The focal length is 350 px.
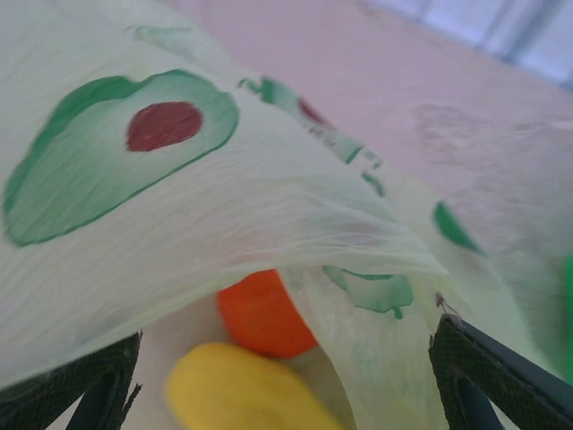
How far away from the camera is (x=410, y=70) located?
0.399 meters

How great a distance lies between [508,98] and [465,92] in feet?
0.164

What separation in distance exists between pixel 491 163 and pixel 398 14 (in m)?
0.279

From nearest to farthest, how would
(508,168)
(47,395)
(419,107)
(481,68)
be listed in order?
(47,395), (508,168), (419,107), (481,68)

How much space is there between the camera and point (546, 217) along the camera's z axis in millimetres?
306

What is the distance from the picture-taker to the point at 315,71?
38.4cm

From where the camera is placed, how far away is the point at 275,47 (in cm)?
40.1

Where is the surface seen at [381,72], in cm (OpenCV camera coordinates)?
(10.9, -15.7, 39.2)

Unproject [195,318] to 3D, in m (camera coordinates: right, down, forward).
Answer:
(-0.060, 0.071, 0.238)

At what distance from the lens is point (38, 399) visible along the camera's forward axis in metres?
0.060

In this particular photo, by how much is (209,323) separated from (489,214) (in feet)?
0.811

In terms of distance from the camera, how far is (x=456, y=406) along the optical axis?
8.1 centimetres

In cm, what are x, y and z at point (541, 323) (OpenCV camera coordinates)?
(18.8, 8.1, 25.5)

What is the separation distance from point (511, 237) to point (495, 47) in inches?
11.60

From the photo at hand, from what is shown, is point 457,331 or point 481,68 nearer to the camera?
point 457,331

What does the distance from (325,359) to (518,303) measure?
155 millimetres

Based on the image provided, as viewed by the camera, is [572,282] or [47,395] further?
[572,282]

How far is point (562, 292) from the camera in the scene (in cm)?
26.9

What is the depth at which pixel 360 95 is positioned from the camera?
1.211 feet

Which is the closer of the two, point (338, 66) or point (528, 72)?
point (338, 66)

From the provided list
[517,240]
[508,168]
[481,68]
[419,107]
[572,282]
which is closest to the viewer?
[572,282]

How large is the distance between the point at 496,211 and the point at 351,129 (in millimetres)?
148

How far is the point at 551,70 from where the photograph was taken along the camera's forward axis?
0.433 meters
